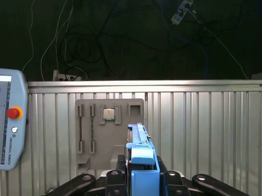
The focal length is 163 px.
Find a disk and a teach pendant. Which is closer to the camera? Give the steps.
Disk: at (140, 156), depth ≈ 12.4 cm
Teach pendant: at (10, 123), depth ≈ 46.5 cm
Comparison: 12.4 < 46.5
Closer: disk
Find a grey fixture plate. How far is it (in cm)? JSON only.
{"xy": [107, 141], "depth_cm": 49.5}
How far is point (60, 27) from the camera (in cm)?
133.1
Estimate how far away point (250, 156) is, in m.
0.513
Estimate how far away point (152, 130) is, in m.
0.508
